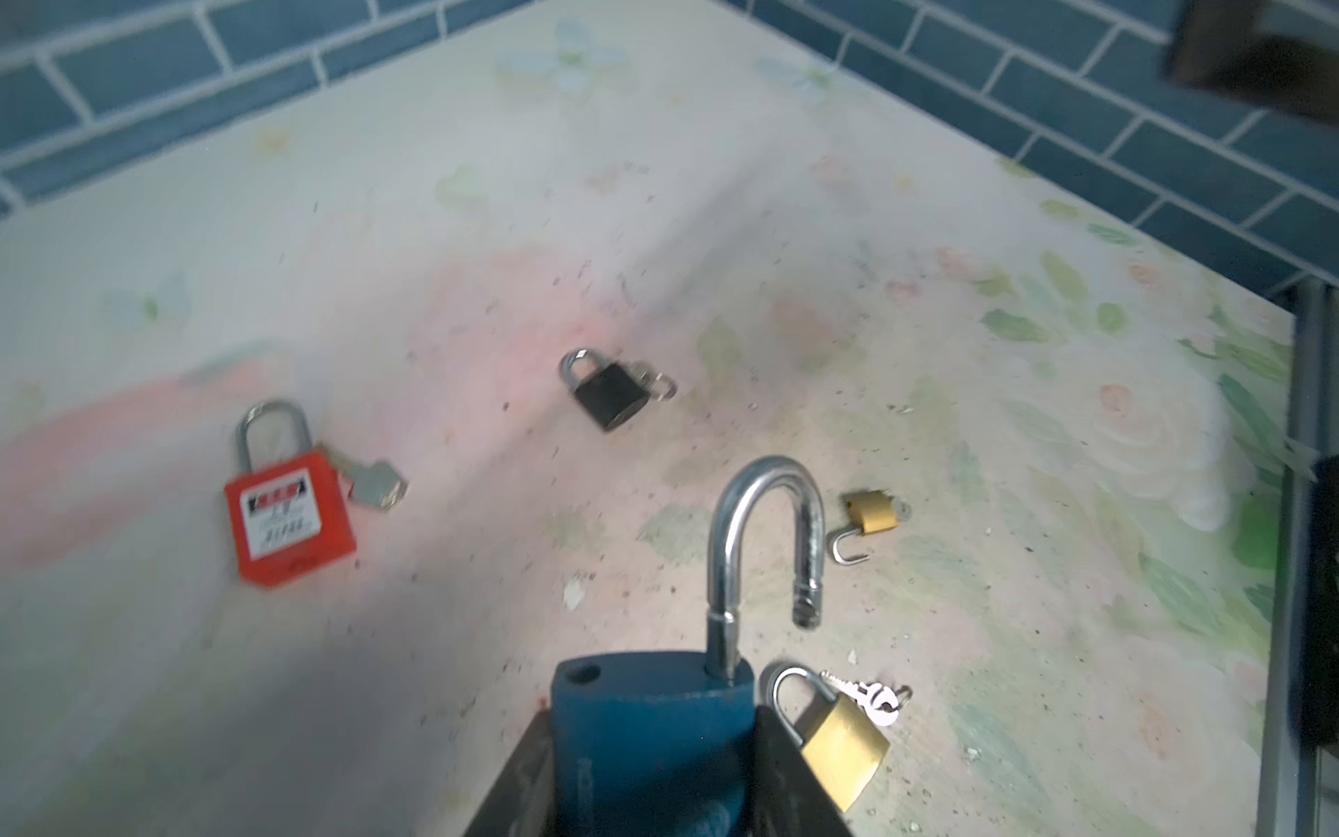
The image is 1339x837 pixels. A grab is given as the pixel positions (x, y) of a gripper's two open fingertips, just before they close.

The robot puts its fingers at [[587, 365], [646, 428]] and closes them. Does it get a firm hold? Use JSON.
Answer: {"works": true}

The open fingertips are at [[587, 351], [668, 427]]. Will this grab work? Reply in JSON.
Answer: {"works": true}

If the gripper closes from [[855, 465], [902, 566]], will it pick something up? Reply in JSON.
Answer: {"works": true}

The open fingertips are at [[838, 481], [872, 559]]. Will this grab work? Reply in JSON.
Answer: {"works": true}

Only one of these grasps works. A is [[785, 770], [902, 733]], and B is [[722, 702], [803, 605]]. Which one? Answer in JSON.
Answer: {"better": "A", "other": "misses"}

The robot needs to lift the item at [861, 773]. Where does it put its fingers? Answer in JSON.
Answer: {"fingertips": [[796, 658], [871, 813]]}

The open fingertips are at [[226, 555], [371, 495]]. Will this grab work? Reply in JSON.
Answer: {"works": true}

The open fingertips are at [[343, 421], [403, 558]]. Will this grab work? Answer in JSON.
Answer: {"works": false, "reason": "slips"}

